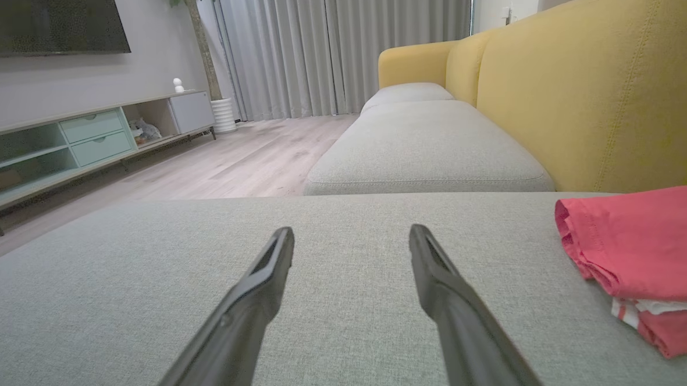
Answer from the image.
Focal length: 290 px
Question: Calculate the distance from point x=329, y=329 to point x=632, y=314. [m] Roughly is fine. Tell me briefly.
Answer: Roughly 0.2 meters.

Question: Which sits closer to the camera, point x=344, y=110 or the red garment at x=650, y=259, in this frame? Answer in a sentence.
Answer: The red garment at x=650, y=259 is nearer the lens.

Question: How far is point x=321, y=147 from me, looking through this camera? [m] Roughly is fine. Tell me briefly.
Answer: About 2.3 meters.

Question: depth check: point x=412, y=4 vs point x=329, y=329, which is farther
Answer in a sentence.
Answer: Point x=412, y=4 is farther.

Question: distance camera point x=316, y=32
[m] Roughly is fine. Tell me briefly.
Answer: Close to 3.4 meters.

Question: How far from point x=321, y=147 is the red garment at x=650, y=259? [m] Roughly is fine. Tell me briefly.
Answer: Best guess: 2.1 meters.

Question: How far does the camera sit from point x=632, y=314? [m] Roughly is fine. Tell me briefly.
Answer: Roughly 0.2 meters from the viewpoint.

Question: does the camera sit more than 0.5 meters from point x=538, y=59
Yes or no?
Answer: Yes.

